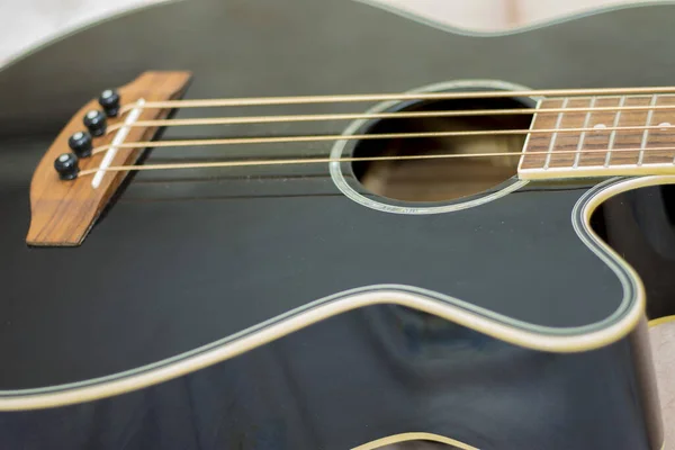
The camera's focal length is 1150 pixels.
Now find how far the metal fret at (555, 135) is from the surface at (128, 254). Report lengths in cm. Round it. Around 27 centimetres, point to point.
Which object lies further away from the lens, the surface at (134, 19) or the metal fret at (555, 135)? The surface at (134, 19) sits farther back.
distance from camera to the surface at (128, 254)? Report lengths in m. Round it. That's 0.70 metres.
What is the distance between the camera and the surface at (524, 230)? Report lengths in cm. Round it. It's 66 centimetres away.
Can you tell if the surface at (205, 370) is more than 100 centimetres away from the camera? No.
